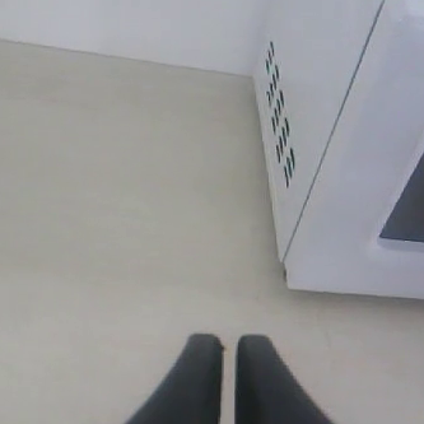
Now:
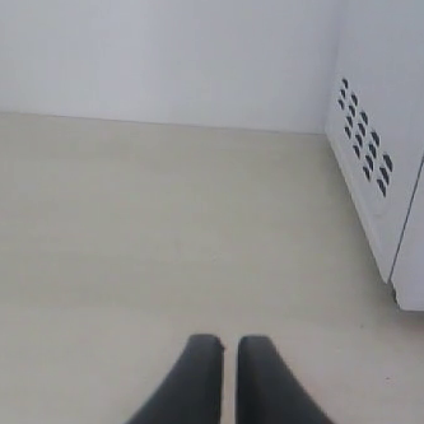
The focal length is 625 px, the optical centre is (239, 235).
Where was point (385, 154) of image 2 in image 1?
[291, 149]
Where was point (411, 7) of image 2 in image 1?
[323, 28]
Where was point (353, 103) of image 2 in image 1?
[275, 75]
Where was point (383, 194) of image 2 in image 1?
[287, 184]
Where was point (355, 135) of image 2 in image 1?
[274, 108]
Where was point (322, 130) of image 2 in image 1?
[251, 75]
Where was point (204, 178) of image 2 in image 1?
[134, 129]
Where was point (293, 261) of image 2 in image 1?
[207, 228]
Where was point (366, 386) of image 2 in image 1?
hidden
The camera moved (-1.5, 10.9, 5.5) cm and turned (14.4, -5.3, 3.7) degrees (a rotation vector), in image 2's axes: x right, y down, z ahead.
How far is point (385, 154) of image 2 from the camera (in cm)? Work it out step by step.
In image 1: (291, 149)
Lens distortion: small
Corrected for the turn = (291, 149) rotated by (-14.4, 5.3, -3.7) degrees = (349, 302)
Parallax in y = 302 - 154 = 148 px
Pixels from centre = 302 - 235 = 67 px
Depth = (focal length * move down - pixels from centre * move ahead) / parallax = (625 * 10.9 - 67 * 5.5) / 148 = (6812.5 - 368.5) / 148 = 6444 / 148 = 43.5 cm
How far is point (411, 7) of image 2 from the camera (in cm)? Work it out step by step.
In image 1: (323, 28)
Lens distortion: small
Corrected for the turn = (323, 28) rotated by (-14.4, 5.3, -3.7) degrees = (369, 184)
Parallax in y = 184 - 7 = 177 px
Pixels from centre = 184 - 235 = -51 px
Depth = (focal length * move down - pixels from centre * move ahead) / parallax = (625 * 10.9 - (-51) * 5.5) / 177 = (6812.5 - (-280.5)) / 177 = 7093 / 177 = 40.1 cm
